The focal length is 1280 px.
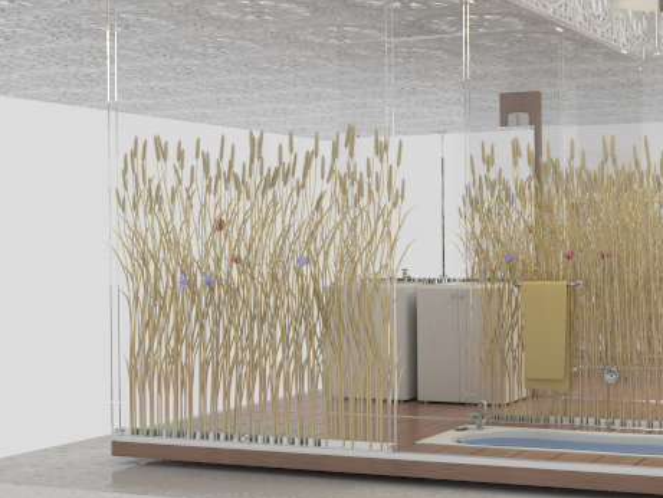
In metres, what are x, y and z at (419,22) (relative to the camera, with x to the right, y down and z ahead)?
(0.67, -1.74, 9.80)

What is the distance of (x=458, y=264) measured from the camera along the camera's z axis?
918 centimetres

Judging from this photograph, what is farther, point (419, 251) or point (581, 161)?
point (419, 251)

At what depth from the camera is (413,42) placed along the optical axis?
30.7ft

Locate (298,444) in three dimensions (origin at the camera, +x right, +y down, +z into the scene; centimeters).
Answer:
(-17, 105, 696)

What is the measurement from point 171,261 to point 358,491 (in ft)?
5.78

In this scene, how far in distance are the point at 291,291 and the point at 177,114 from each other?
1229 millimetres

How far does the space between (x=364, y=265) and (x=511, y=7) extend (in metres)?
2.01

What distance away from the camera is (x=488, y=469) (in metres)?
6.43

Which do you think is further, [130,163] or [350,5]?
[130,163]

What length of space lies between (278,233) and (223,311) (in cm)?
56

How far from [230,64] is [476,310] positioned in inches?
82.7

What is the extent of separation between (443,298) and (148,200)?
88.6 inches

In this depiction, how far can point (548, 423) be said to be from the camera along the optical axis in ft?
24.9

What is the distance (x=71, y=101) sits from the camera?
15439 mm

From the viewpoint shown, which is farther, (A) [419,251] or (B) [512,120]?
(A) [419,251]

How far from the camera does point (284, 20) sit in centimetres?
698

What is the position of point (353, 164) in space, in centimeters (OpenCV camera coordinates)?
(12, -44, 677)

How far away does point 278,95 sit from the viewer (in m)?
7.00

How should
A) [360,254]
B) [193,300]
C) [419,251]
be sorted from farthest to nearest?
1. [419,251]
2. [193,300]
3. [360,254]

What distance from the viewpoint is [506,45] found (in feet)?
25.2

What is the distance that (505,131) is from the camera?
7677mm

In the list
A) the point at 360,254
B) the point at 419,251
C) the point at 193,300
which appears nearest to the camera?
the point at 360,254
